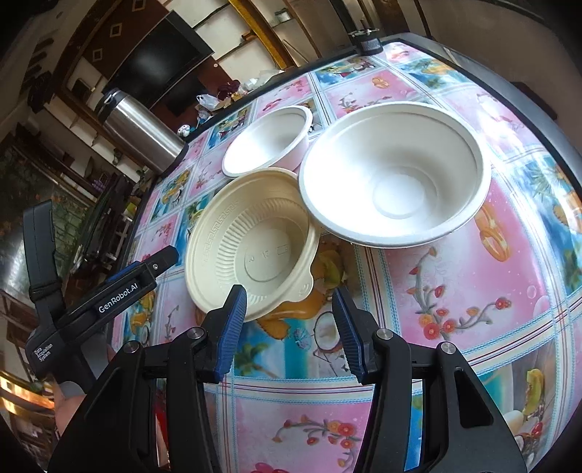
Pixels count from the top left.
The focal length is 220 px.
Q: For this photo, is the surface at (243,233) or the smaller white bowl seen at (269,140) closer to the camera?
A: the surface at (243,233)
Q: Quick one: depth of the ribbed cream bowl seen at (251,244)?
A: 0.238 metres
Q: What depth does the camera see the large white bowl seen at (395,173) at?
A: 0.191 metres
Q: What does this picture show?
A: A black gripper is held over a table with a colourful floral cloth, where three white and cream bowls sit close together near a metal cylinder.
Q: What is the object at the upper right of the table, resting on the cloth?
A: A large white bowl
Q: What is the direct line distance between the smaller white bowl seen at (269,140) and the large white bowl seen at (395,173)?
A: 0.184 metres
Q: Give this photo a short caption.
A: Bowls on a floral tablecloth
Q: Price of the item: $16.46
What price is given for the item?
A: $16.46
